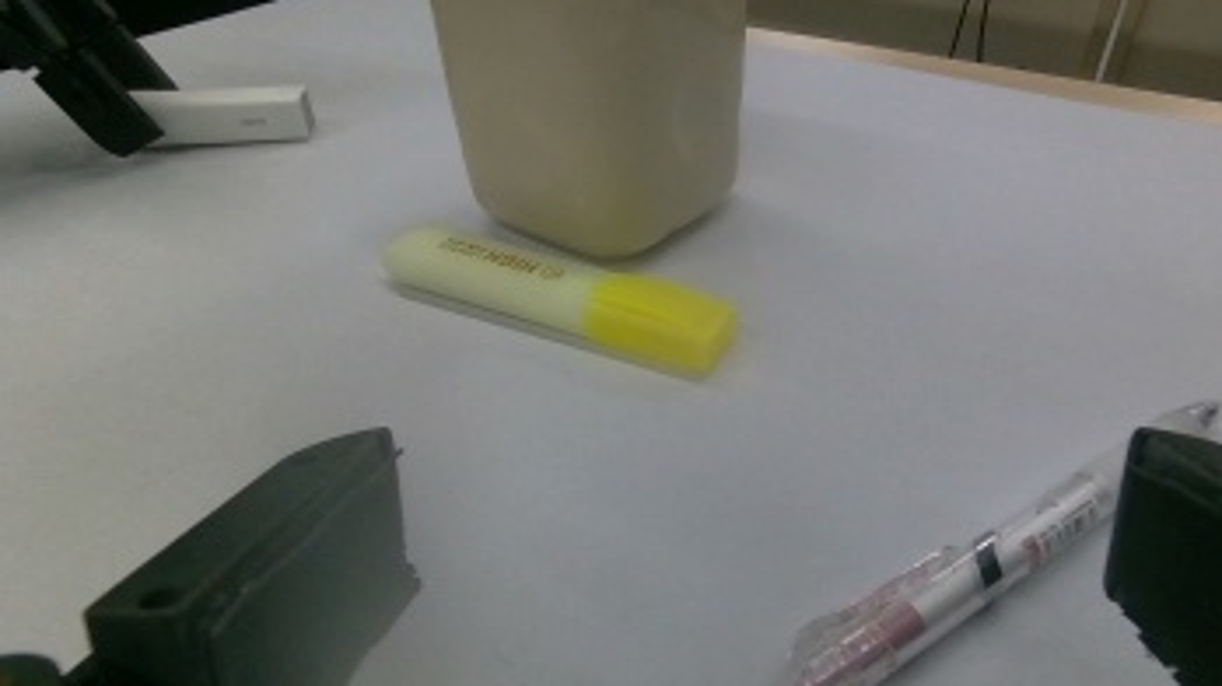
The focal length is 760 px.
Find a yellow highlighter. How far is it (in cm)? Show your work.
Pixel: (639, 313)
Endpoints: (549, 327), (569, 263)
Size in the image = √((569 - 549)² + (327 - 263)²) = 67 px
Physical size ≈ 2.1 cm
Distance from the camera = focal length · physical size / size in the image = 760 · 2.1 / 67 = 23.8 cm
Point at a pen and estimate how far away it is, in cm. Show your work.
Pixel: (859, 642)
Endpoints: (925, 561), (966, 618)
Size in the image = √((966 - 925)² + (618 - 561)²) = 70 px
Physical size ≈ 1.4 cm
Distance from the camera = focal length · physical size / size in the image = 760 · 1.4 / 70 = 15.2 cm
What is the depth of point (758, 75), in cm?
40.6
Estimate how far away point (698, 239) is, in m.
0.274
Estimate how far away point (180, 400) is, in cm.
21.3
